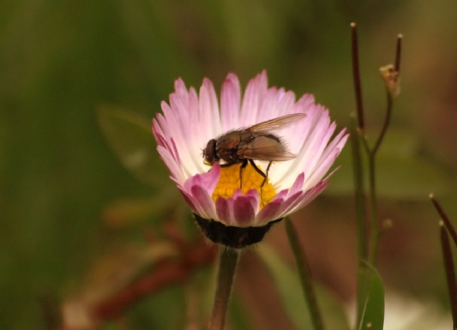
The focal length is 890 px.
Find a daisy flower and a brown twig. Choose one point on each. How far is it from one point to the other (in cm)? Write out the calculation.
Daisy flower: pixel (245, 180), depth ≈ 7.5 cm
Brown twig: pixel (155, 281), depth ≈ 10.2 cm
Difference across the image ≈ 1.5 cm
Depth difference = 10.2 - 7.5 = 2.7 cm
Total distance = √(difference across the image² + depth difference²) = √(1.5² + 2.7²) = 3.1 cm
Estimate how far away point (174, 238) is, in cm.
10.2
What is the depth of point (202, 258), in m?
0.103
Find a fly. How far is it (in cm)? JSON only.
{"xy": [251, 145], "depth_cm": 7.3}
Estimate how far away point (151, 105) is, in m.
0.123
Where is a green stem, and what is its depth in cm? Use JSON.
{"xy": [373, 211], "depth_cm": 7.4}
